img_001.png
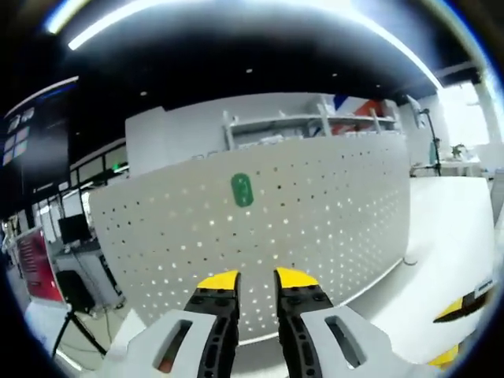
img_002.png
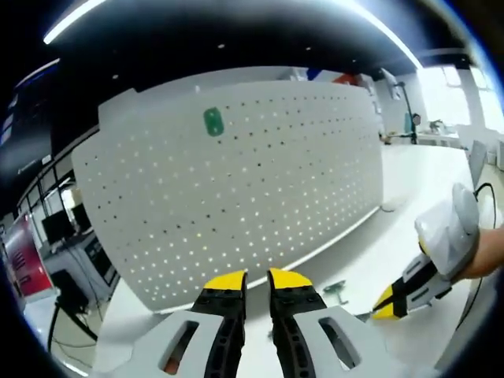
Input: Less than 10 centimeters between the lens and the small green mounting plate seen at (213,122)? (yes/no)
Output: No
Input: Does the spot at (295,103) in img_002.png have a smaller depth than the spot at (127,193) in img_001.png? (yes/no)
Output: No
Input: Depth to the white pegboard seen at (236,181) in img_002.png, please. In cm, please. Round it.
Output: 26 centimeters
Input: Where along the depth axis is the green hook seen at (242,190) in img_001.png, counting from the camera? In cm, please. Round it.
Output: 23 centimeters
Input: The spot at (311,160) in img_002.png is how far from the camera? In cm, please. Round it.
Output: 30 centimeters
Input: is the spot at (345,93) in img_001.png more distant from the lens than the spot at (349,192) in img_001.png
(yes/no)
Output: Yes
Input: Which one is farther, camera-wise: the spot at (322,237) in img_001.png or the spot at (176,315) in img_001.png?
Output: The spot at (322,237) in img_001.png
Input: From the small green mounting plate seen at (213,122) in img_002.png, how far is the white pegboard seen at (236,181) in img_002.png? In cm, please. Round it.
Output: 10 centimeters
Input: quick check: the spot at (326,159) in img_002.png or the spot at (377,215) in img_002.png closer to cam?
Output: The spot at (326,159) in img_002.png
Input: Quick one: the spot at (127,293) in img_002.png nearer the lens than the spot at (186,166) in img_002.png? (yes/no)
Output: No
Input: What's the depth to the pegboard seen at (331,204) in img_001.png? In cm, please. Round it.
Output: 26 centimeters
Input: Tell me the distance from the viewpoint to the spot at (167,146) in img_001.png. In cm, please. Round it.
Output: 244 centimeters
